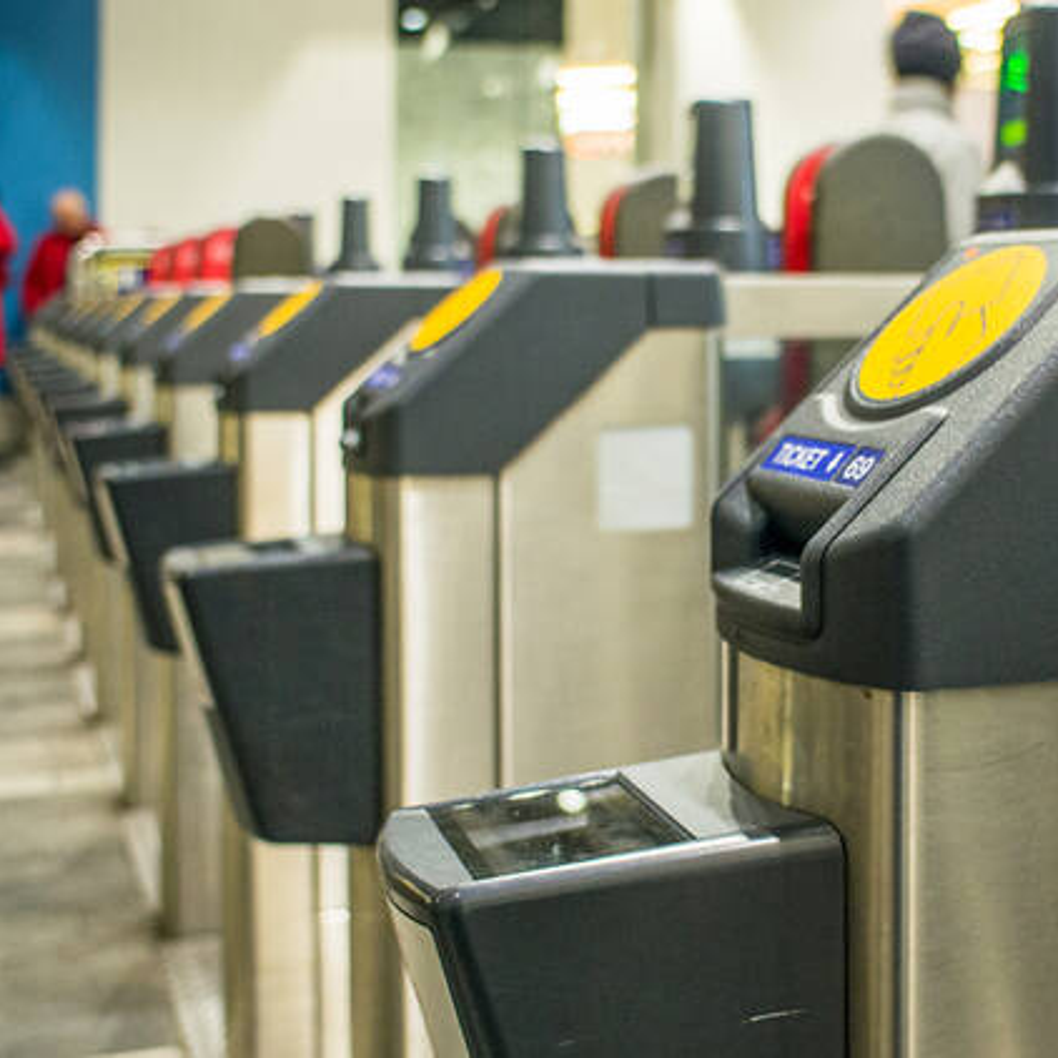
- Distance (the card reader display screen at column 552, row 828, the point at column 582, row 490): 0.77 metres
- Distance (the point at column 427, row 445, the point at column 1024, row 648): 0.84 metres
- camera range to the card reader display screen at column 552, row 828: 1.70 metres
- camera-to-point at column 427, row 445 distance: 2.37 metres
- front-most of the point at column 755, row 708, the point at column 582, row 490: the point at column 755, row 708
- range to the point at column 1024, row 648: 1.64 metres
